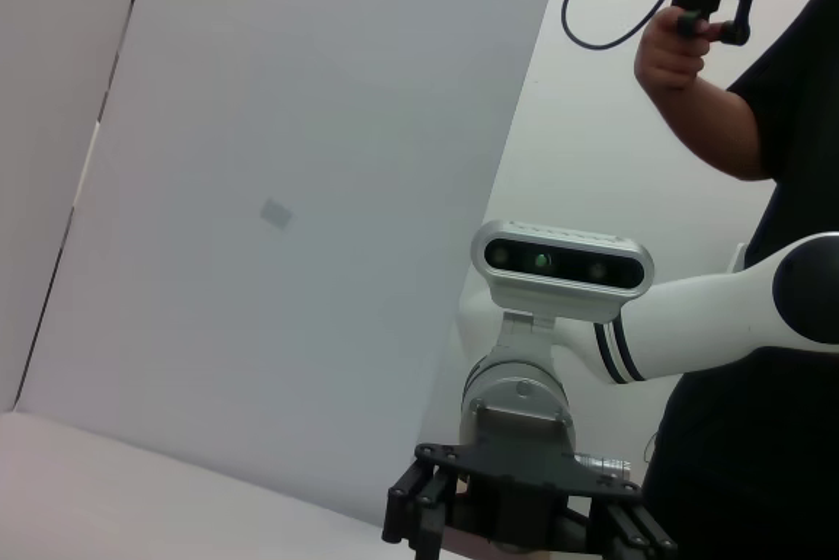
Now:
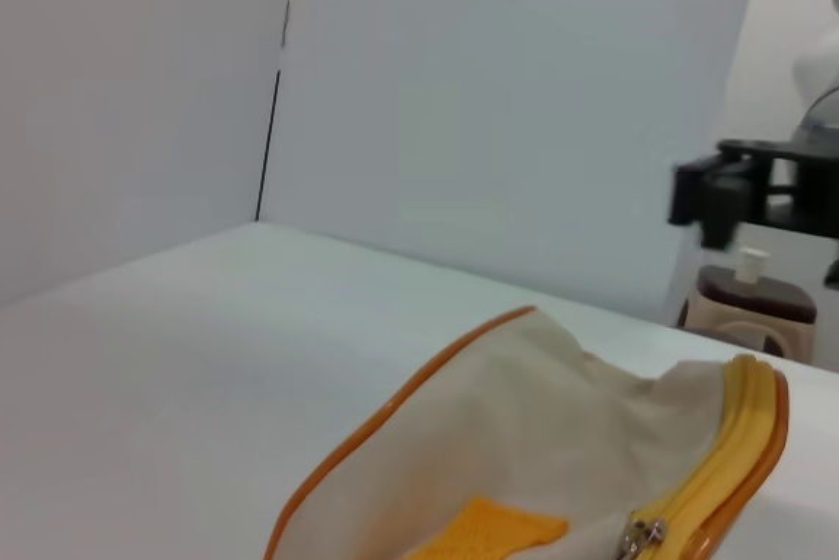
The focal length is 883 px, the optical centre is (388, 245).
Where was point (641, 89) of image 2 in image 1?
[384, 319]
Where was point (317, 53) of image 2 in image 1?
[95, 255]
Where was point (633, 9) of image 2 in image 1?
[380, 252]
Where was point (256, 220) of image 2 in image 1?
[12, 410]
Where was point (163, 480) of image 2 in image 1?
out of view
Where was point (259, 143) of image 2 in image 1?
[25, 335]
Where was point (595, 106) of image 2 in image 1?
[345, 330]
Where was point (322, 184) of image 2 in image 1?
[85, 378]
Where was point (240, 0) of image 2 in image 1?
[23, 207]
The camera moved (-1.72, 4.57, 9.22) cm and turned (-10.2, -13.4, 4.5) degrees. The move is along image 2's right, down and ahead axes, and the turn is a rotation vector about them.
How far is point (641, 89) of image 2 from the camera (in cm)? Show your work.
Same point in image 1: (384, 319)
Lens distortion: small
Corrected for the turn = (384, 319) rotated by (10.2, 13.4, -4.5) degrees = (594, 152)
Disparity in y = 152 - 89 = 63 px
Pixels from centre = 152 - 245 = -93 px
Depth = (focal length * move down - pixels from centre * move ahead) / disparity = (883 * 4.57 - (-93) * 9.22) / 63 = (4035.31 - (-857.46)) / 63 = 4892.77 / 63 = 77.7 cm
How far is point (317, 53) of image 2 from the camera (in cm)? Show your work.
Same point in image 1: (95, 255)
Lens distortion: small
Corrected for the turn = (95, 255) rotated by (10.2, 13.4, -4.5) degrees = (305, 114)
Disparity in y = 114 - 53 = 61 px
Pixels from centre = 114 - 245 = -131 px
Depth = (focal length * move down - pixels from centre * move ahead) / disparity = (883 * 4.57 - (-131) * 9.22) / 61 = (4035.31 - (-1207.82)) / 61 = 5243.13 / 61 = 86.0 cm
